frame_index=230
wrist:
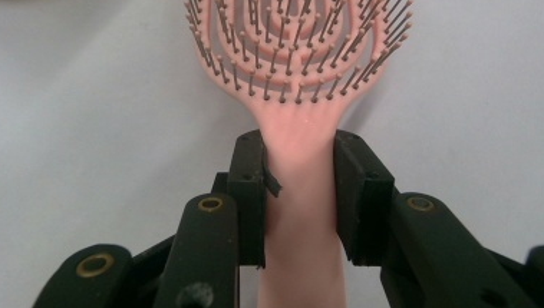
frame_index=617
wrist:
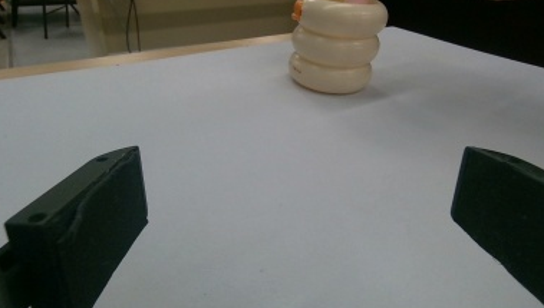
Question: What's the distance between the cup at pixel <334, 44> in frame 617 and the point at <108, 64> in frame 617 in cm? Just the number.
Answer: 28.8

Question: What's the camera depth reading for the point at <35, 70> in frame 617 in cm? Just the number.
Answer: 40.1

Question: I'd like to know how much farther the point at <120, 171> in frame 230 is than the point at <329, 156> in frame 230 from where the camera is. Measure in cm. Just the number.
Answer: 4.3

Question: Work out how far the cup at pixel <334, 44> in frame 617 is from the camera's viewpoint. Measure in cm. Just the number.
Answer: 33.7

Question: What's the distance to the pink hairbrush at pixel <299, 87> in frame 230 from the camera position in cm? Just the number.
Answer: 8.2

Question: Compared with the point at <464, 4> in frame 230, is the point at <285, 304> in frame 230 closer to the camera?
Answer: Yes

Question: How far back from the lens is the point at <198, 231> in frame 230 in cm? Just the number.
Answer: 6.1

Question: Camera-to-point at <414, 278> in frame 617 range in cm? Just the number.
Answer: 17.8

